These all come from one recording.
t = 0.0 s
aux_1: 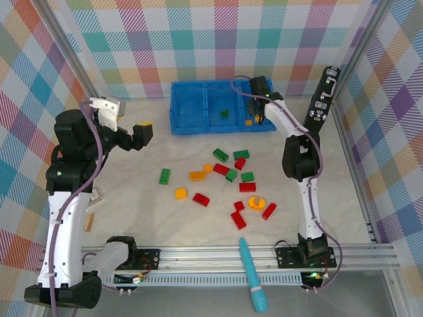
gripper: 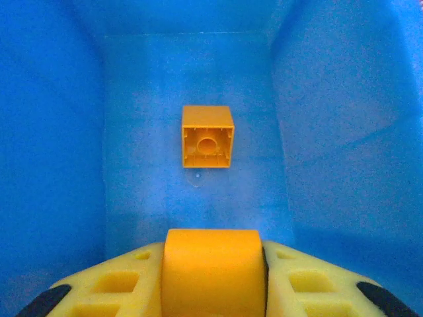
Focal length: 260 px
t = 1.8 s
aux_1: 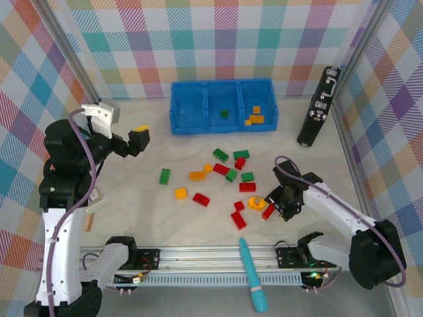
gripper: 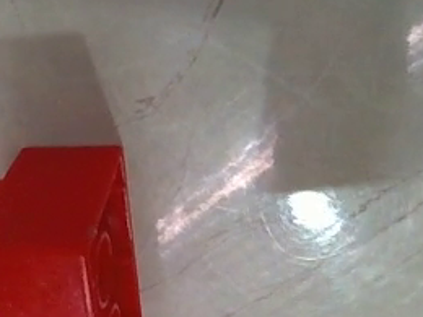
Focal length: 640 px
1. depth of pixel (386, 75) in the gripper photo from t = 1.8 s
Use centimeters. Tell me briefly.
It's about 10.5 centimeters away.
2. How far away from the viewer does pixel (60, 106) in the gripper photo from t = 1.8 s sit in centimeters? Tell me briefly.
10.9 centimeters, roughly.
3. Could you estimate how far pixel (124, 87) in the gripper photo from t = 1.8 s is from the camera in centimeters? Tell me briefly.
Estimated at 10.7 centimeters.
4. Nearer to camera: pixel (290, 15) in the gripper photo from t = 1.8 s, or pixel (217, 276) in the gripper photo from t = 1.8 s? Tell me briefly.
Pixel (290, 15) in the gripper photo from t = 1.8 s is in front.
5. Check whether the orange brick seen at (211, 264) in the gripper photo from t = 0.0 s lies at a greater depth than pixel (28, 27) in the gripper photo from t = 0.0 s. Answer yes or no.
no
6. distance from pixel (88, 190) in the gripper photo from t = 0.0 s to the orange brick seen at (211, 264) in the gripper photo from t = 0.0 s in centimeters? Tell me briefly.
Looks like 9.7 centimeters.
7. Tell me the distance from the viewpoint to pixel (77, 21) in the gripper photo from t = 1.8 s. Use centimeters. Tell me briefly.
Approximately 10.1 centimeters.
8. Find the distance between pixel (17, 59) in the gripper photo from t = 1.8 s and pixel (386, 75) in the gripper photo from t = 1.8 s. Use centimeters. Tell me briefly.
Roughly 5.9 centimeters in a straight line.
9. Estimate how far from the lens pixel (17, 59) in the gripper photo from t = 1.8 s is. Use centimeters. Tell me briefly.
Around 10.5 centimeters.
